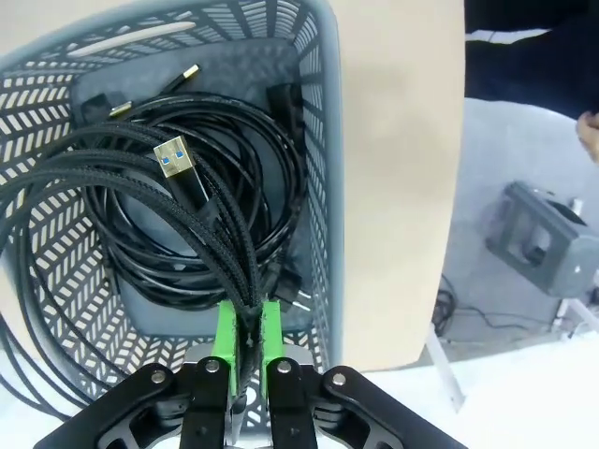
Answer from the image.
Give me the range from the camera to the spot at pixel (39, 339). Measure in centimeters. 19.5 cm.
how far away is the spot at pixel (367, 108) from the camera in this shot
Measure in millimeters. 260 mm.
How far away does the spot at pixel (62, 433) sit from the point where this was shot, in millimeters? 61 mm.
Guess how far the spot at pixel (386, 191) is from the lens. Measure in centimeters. 29.1 cm.
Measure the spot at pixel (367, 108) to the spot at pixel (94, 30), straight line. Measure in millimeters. 207 mm.
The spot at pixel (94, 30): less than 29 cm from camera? Yes.
